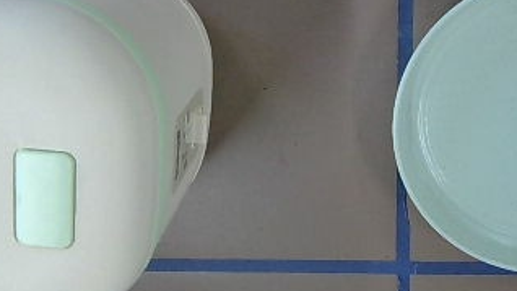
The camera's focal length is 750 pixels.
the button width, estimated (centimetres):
2.5
